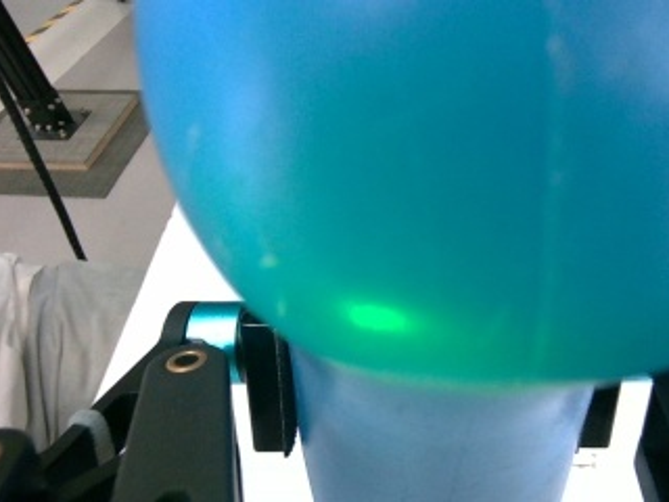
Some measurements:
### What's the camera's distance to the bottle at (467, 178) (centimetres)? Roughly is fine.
About 4 cm.

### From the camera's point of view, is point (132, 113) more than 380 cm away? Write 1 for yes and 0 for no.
0

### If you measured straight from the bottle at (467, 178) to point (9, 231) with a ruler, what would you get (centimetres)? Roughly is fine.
About 153 cm.

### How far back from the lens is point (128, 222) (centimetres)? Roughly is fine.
About 129 cm.

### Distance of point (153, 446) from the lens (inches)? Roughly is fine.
About 2 in.

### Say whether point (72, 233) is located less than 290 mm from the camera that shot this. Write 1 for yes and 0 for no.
0

